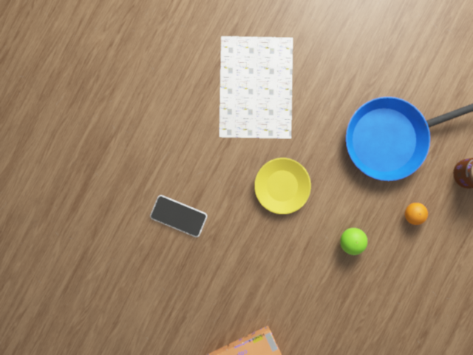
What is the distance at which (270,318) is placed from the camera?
1630mm

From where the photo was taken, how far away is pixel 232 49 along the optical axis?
165.6cm

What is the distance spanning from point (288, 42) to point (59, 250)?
35.60 inches

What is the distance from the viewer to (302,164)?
1645 mm

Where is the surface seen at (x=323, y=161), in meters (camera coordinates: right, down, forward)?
(0.254, -0.047, 1.646)

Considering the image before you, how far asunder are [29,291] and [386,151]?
1.11 metres

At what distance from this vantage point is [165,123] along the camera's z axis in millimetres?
1648

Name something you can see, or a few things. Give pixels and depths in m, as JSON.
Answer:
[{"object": "plate", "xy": [282, 186], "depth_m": 1.639}, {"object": "pan", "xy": [392, 137], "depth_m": 1.645}]

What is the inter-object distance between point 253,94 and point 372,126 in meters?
0.36

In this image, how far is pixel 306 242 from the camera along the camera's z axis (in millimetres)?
1637

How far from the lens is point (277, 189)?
64.51 inches

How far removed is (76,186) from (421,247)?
102.2cm

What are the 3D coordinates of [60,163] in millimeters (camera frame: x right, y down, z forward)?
(-513, -42, 1644)

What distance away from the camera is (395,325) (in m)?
1.63

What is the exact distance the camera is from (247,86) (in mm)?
1653
